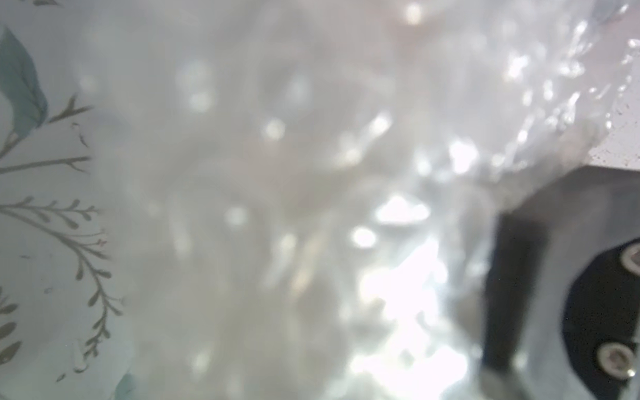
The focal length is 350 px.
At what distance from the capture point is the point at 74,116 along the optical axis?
0.417ft

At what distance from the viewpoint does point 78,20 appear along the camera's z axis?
13.0cm

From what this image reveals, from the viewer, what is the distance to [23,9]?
118 mm

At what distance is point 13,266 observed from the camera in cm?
11.2

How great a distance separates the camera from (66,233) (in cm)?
12.2

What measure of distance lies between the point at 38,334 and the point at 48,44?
0.085m

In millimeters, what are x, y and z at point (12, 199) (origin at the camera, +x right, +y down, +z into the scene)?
(-89, 0, 113)

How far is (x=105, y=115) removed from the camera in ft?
0.435

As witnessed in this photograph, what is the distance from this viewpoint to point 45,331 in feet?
0.382

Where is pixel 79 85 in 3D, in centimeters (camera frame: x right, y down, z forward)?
(-7.9, -3.5, 12.9)

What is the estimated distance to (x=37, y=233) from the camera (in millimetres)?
117

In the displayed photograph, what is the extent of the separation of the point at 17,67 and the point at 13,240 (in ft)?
0.158

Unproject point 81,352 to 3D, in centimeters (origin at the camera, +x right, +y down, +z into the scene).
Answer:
(-7.8, 4.8, 12.3)

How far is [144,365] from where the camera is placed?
0.136 meters
